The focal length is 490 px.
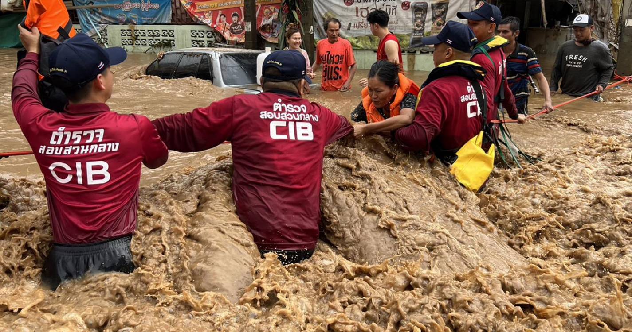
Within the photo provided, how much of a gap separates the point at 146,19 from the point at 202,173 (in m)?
15.3

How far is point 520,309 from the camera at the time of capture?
7.22 feet

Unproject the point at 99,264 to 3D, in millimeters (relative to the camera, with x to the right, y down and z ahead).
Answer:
(-1056, 479, 2379)

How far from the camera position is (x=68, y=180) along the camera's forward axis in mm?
2332

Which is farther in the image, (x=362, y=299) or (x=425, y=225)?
(x=425, y=225)

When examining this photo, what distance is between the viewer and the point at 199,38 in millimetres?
15773

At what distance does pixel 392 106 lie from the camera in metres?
3.84

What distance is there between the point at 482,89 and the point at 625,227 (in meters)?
1.42

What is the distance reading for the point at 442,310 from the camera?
86.5 inches

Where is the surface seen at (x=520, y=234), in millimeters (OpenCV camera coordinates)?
(1485, 502, 3555)

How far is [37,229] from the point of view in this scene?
2.65 meters

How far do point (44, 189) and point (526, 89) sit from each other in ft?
18.9

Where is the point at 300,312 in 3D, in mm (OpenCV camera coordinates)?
(-71, 669, 2223)

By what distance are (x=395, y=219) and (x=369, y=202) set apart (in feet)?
0.78

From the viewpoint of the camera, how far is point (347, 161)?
3.62 metres

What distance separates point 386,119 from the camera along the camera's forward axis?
3.68 m

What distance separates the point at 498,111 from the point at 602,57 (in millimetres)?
3896

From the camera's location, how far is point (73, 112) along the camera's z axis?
2361 mm

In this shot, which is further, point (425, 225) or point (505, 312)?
point (425, 225)

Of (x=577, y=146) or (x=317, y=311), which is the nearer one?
(x=317, y=311)

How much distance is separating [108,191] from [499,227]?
279 cm

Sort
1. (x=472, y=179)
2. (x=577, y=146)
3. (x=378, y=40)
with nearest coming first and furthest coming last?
1. (x=472, y=179)
2. (x=577, y=146)
3. (x=378, y=40)

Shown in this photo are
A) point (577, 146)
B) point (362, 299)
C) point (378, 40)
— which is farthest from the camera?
point (378, 40)
